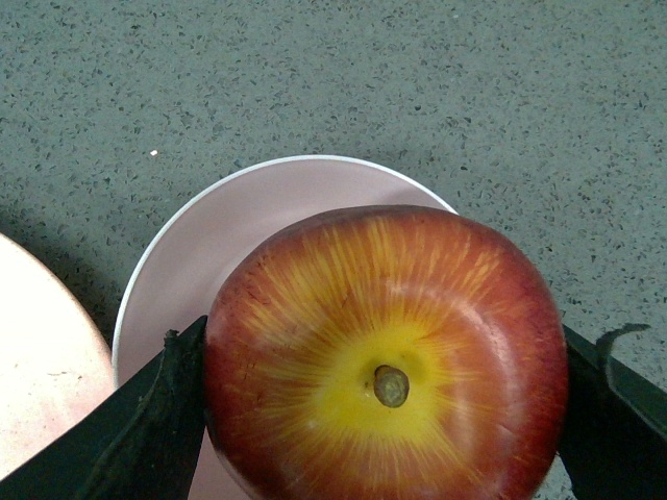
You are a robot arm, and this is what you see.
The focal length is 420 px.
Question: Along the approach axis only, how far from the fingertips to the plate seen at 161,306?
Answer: 2.6 centimetres

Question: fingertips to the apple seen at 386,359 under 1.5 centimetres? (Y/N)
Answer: N

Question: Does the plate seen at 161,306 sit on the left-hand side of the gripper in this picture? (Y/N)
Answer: Y

